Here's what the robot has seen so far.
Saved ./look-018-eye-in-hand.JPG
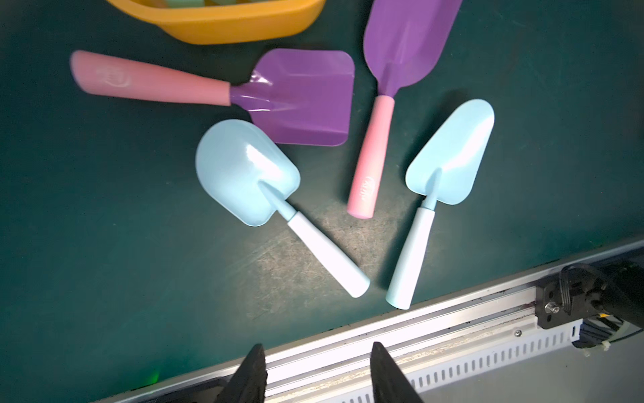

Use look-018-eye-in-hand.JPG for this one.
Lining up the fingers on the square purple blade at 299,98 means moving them 1.7 centimetres to the left and 8.2 centimetres up.
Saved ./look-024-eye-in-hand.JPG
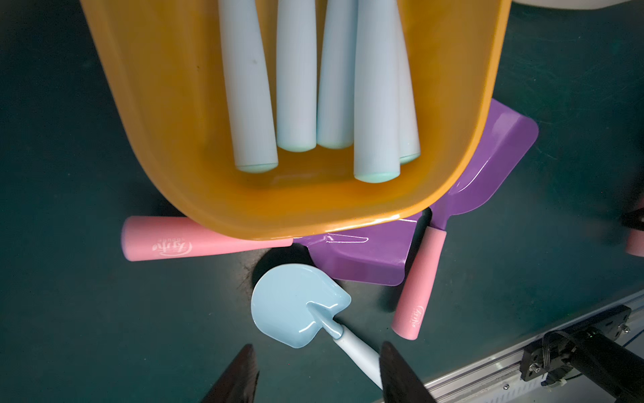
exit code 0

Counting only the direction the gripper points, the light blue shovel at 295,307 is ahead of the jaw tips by 7.9 centimetres.
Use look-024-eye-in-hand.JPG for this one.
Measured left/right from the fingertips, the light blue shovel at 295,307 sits 2.1 centimetres to the left.
